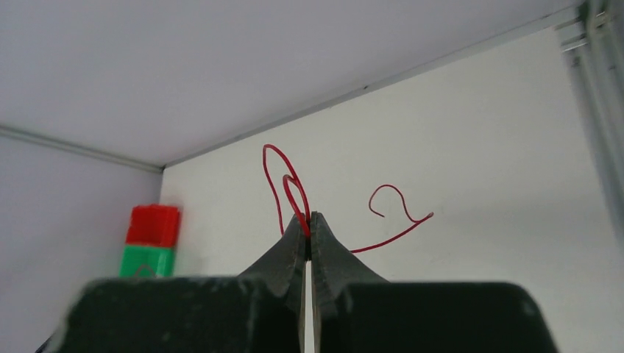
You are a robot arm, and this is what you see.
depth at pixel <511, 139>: 46 cm.
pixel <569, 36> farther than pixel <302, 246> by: 35 cm.
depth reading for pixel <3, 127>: 82 cm.
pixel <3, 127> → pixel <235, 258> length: 70 cm.
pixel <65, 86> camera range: 65 cm.
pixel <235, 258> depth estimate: 77 cm.
